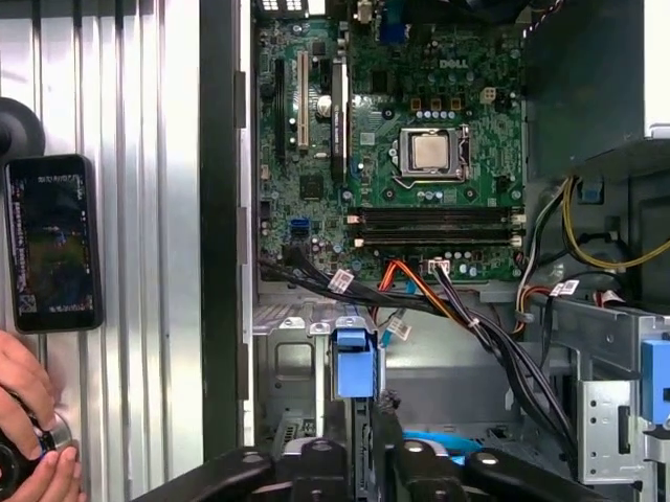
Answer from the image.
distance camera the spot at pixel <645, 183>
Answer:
37.5cm
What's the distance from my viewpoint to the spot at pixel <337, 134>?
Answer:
31.3cm
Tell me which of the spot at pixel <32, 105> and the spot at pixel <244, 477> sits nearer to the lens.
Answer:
the spot at pixel <244, 477>
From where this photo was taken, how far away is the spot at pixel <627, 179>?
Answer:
39.4cm
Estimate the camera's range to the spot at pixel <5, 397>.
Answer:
34.9cm
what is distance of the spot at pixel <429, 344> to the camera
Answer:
40.2cm
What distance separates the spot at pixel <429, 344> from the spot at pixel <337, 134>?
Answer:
21.9cm
